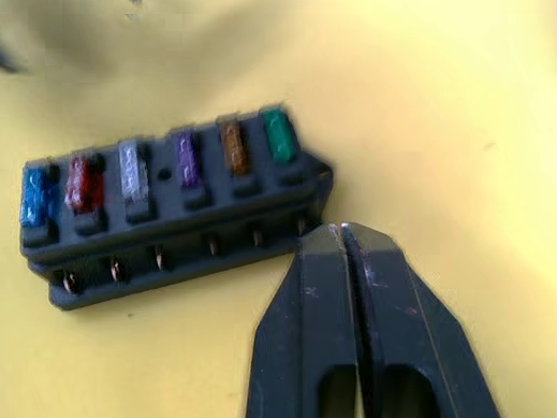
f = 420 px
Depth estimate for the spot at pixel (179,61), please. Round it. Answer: That's 18 cm.
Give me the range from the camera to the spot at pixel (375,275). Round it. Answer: It's roughly 7 cm from the lens.
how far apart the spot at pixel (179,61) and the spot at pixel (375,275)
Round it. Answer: I get 15 cm.
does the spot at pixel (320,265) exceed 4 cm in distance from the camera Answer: yes
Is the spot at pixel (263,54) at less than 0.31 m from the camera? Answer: yes
